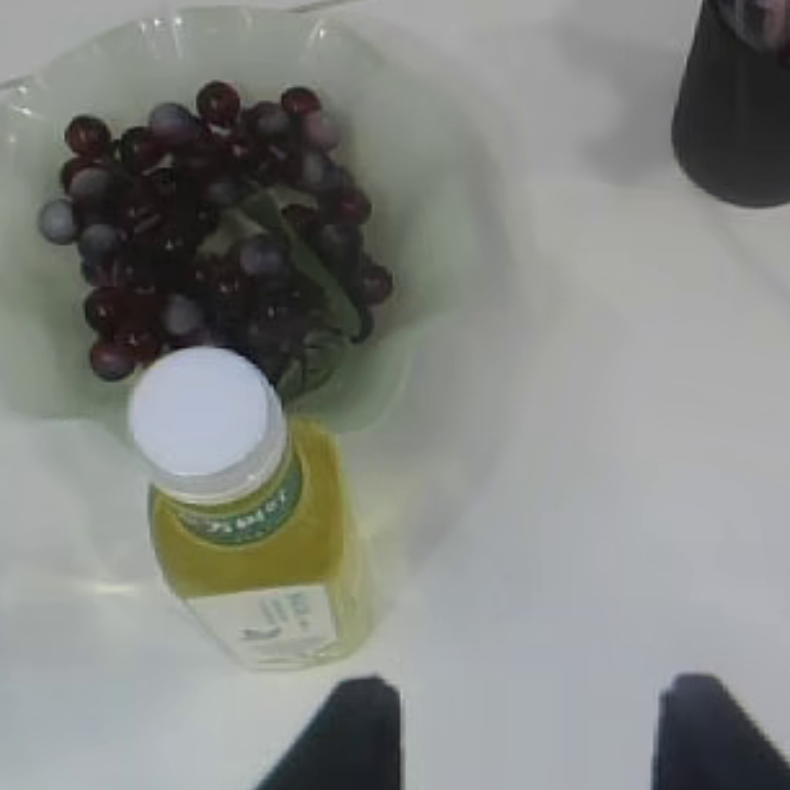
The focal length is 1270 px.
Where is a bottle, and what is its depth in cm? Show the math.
Position in the image: (256, 543)
Edges: (150, 531), (341, 485)
Size in the image = sqrt((341 - 150)^2 + (531 - 485)^2) = 196 px
Physical size: about 6.0 cm
Distance = focal length * physical size / size in the image = 1270 * 6.0 / 196 = 38.9 cm
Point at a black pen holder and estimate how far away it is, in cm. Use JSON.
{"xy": [760, 125], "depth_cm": 54.6}
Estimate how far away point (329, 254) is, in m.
0.55
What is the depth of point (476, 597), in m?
0.53
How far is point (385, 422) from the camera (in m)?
0.56
